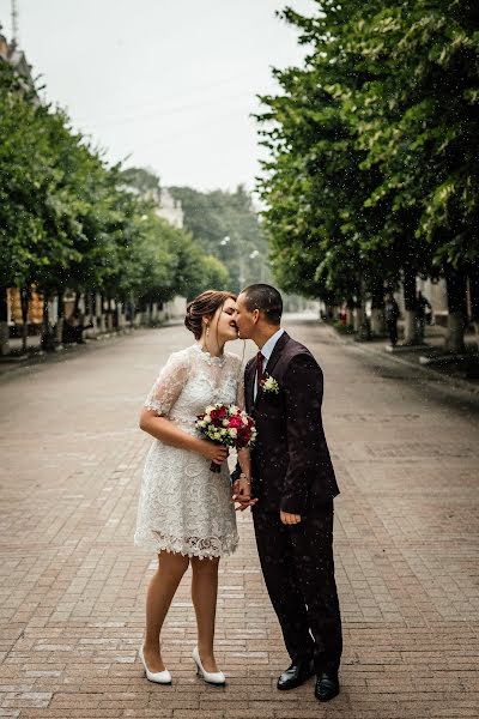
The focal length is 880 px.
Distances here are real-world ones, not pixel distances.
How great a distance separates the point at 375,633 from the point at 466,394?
12711 millimetres

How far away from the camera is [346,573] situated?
597 centimetres

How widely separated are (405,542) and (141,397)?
36.6ft

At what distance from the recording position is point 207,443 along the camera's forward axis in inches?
157

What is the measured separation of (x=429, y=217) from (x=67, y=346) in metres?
26.9

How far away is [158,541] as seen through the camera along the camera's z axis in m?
4.18

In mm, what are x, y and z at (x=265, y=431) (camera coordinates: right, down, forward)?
(118, 332, 4039)

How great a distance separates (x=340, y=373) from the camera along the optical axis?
22.2m

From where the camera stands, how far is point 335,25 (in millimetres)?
17109

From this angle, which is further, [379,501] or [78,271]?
[78,271]

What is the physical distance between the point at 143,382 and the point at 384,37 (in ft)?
35.7

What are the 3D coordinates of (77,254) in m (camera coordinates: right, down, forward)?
(-5.46, -3.53, 29.64)

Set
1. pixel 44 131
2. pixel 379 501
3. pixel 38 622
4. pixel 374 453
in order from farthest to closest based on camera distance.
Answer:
1. pixel 44 131
2. pixel 374 453
3. pixel 379 501
4. pixel 38 622

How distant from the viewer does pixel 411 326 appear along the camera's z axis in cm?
2975

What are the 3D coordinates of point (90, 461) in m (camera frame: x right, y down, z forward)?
(-1.78, 1.22, 10.48)

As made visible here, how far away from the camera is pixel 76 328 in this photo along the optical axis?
132 ft

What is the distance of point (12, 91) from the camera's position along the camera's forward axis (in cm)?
2778

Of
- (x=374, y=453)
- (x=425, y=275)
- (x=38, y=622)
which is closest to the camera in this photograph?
(x=38, y=622)

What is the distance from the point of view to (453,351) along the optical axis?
2514cm

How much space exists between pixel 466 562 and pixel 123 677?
9.37ft

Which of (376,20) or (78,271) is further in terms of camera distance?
(78,271)

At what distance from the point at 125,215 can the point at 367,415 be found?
98.6ft

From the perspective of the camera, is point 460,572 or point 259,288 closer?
point 259,288
